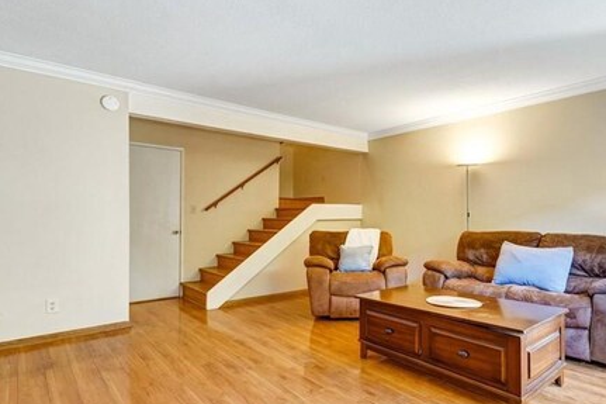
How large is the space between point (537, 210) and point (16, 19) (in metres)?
4.72

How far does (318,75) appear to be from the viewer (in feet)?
11.1

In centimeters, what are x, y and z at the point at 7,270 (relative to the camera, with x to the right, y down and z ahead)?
(-237, 56, 319)

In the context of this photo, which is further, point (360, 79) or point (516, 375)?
point (360, 79)

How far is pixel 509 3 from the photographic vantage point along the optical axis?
2117 millimetres

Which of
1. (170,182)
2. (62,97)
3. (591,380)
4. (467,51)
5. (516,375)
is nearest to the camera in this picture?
(516,375)

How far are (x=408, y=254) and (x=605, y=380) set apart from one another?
2936 millimetres

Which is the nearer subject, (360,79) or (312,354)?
(312,354)

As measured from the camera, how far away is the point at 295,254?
509cm

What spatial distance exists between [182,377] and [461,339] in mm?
1847

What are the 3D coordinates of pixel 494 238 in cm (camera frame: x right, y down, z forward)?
(202, 38, 364)

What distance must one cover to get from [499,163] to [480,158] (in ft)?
0.82

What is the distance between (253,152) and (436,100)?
2972mm

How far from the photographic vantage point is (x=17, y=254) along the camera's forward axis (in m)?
3.23

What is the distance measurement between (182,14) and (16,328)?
284 centimetres

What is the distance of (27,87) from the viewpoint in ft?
10.8

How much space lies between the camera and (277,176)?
6.17 metres

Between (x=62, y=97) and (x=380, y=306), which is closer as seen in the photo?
(x=380, y=306)

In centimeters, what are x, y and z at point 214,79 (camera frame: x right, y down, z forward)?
(-82, -116, 356)

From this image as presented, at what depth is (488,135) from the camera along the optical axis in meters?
4.16

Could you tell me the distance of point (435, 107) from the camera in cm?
428

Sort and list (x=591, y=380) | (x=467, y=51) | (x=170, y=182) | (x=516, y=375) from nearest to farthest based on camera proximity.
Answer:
(x=516, y=375) → (x=591, y=380) → (x=467, y=51) → (x=170, y=182)

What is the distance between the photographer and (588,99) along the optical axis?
10.9 ft
